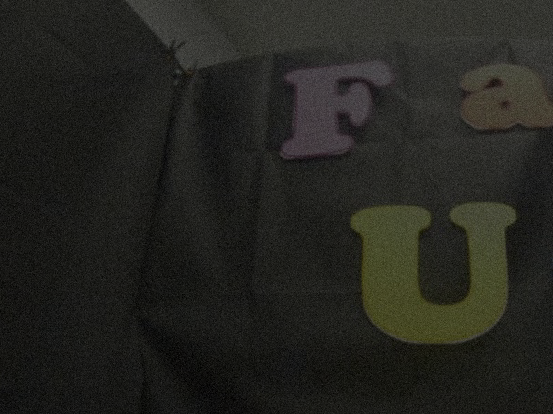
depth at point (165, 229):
112.3cm
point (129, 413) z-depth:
85.5cm
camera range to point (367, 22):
268.5cm
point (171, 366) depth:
95.8cm
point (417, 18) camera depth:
255.3cm
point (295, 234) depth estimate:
104.8cm
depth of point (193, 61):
160.4cm
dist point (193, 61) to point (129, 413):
137.5cm
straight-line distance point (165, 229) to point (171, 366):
39.5cm
